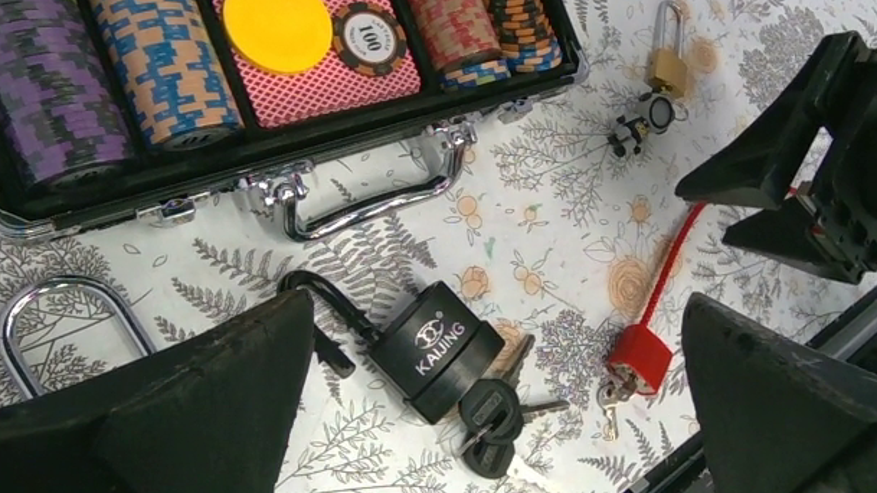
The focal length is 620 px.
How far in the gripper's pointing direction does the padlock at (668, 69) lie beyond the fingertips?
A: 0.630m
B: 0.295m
B: 0.295m
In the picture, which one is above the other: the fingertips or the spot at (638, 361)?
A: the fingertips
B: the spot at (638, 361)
A: the fingertips
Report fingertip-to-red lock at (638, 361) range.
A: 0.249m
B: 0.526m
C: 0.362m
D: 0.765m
A: 0.249m
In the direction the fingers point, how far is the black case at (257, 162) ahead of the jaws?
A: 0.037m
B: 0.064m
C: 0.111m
C: 0.111m
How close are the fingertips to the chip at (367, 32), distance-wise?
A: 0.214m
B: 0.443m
A: 0.214m
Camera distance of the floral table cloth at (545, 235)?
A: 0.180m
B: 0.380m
B: 0.380m
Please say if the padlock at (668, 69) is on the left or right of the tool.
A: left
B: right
B: right
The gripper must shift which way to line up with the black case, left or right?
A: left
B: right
A: left
